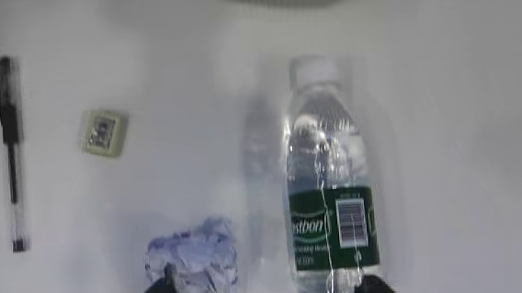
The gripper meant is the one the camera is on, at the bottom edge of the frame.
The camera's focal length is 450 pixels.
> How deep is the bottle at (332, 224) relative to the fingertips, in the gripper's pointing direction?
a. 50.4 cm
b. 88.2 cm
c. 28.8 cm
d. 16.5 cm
d
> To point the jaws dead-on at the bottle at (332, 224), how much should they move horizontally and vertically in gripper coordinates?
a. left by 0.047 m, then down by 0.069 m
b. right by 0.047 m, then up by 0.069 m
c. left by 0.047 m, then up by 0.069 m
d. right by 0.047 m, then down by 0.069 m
d
